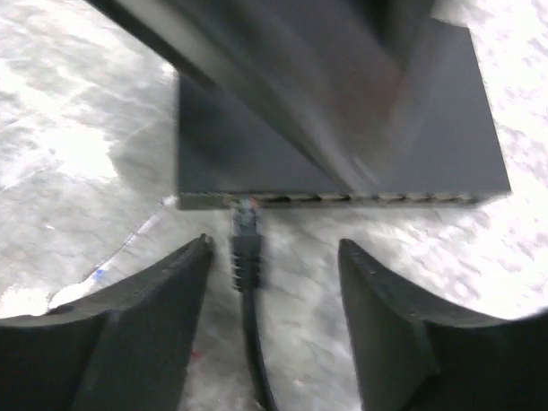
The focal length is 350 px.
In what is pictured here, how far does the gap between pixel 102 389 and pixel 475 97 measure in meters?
0.20

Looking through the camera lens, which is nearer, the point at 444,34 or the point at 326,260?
the point at 326,260

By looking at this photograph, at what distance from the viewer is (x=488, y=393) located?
41 mm

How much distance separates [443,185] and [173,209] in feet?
0.41

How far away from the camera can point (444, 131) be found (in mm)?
171

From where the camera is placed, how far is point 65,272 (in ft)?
0.47

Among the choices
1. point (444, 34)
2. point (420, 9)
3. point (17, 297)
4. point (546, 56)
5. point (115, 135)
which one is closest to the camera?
point (420, 9)

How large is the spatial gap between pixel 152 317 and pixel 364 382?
5.7 cm

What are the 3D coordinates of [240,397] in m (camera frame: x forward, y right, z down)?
(0.142, -0.013, 0.077)

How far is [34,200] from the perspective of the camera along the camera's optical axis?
0.15 m

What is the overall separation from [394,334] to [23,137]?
16.6cm

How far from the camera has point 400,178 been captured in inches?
6.21

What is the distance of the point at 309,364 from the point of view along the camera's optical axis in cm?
15.1

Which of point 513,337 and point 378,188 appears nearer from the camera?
point 513,337

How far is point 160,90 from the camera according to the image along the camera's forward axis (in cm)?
17.3

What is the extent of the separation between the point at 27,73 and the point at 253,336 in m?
0.15

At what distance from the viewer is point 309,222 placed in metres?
0.17

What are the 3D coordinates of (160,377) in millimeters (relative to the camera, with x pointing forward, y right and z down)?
(91, -29, 44)

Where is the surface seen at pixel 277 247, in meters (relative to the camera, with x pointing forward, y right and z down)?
(0.162, 0.002, 0.019)

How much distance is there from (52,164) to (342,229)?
13.3 centimetres

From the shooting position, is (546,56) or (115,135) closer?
(115,135)

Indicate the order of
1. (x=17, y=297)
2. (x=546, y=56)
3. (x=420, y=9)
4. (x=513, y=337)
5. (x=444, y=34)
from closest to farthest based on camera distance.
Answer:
(x=513, y=337) < (x=420, y=9) < (x=17, y=297) < (x=444, y=34) < (x=546, y=56)

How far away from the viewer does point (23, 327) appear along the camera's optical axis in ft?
0.15
